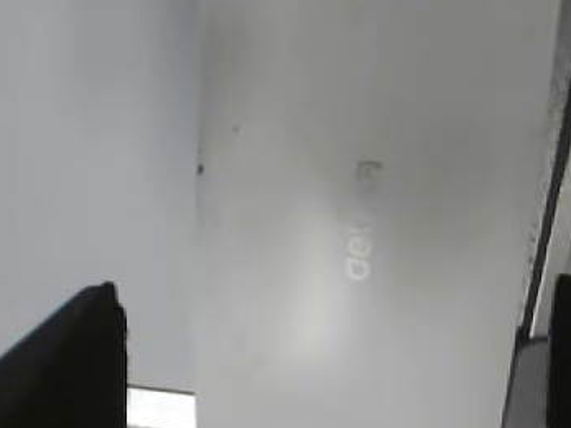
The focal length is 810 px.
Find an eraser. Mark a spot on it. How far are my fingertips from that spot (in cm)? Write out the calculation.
Where the fingertips would meet: pixel (333, 333), depth ≈ 12.1 cm
Eraser: pixel (379, 145), depth ≈ 15.5 cm
Forward = object depth - fingertip depth = 15.5 - 12.1 = 3.4 cm
Right of the fingertips ≈ 0.9 cm
Down from the fingertips ≈ -2.9 cm
Total distance = √(forward² + right² + down²) = √(3.4² + 0.9² + (-2.9)²) = 4.6 cm
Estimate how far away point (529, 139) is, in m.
0.153
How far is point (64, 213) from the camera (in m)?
0.193
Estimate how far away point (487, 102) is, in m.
0.152
